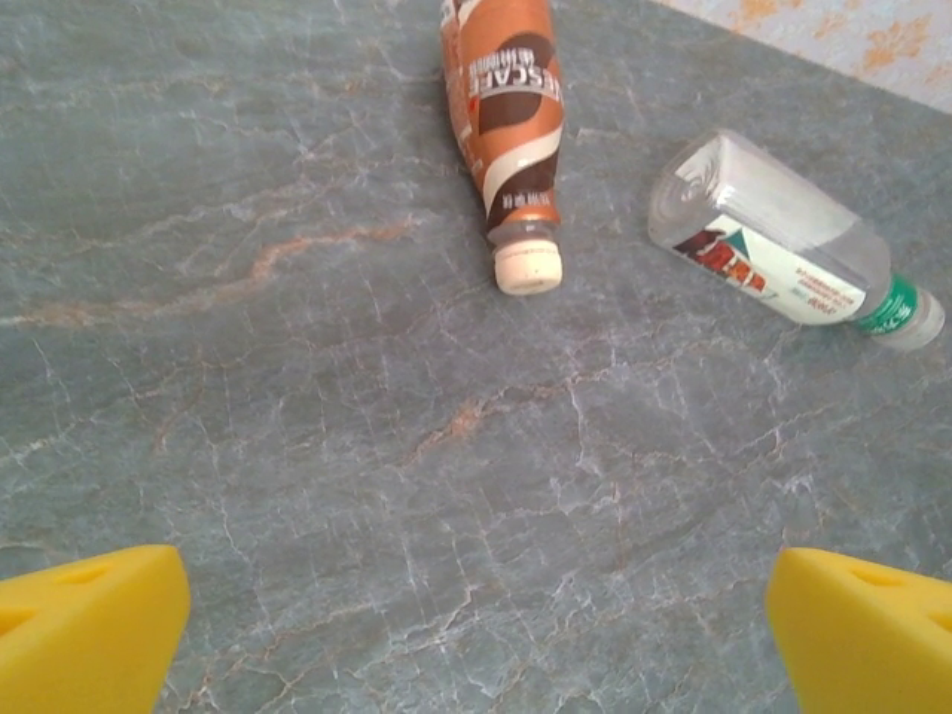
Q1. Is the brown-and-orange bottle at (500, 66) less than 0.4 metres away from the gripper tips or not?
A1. yes

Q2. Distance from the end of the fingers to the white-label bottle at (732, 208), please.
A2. 0.269 metres

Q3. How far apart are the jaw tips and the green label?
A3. 0.375 metres

